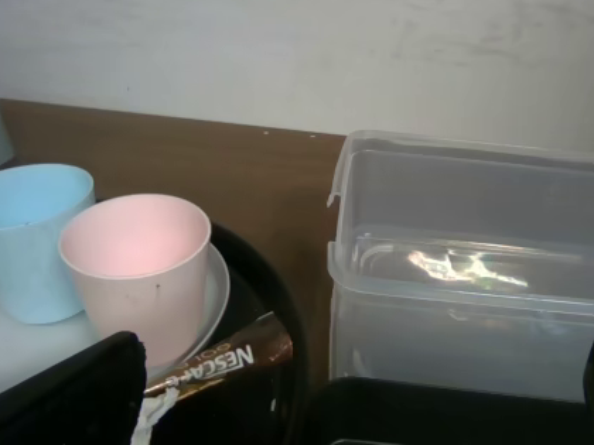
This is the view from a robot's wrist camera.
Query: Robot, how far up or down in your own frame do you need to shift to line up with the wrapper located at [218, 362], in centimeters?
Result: The wrapper located at [218, 362] is 13.0 cm down.
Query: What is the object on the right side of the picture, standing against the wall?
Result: A clear plastic container
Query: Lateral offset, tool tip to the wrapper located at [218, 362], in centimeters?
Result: Something like 8.4 cm left.
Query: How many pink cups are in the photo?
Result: There is one pink cup.
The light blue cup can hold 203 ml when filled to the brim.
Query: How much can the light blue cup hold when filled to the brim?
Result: The light blue cup can hold 203 ml.
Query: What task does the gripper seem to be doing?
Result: Tidying items on a table
